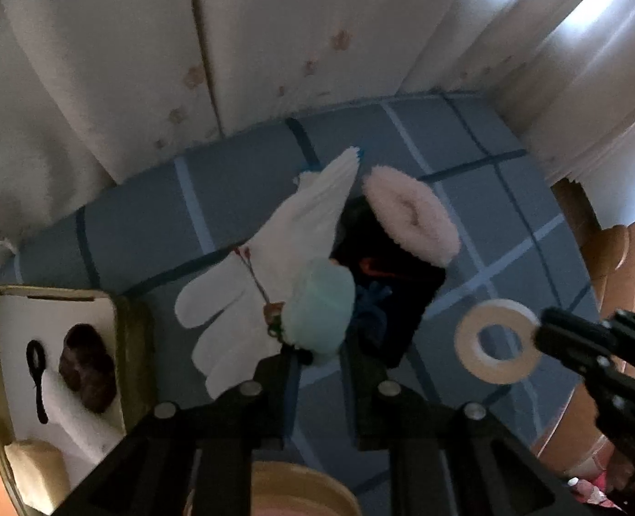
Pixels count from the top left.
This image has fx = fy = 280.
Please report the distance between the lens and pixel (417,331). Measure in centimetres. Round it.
about 20 cm
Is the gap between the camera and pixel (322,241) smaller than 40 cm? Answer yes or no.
yes
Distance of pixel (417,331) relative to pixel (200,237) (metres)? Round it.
about 0.18 m
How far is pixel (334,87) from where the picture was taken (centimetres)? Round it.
about 22 cm
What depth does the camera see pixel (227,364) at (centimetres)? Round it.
about 16 cm
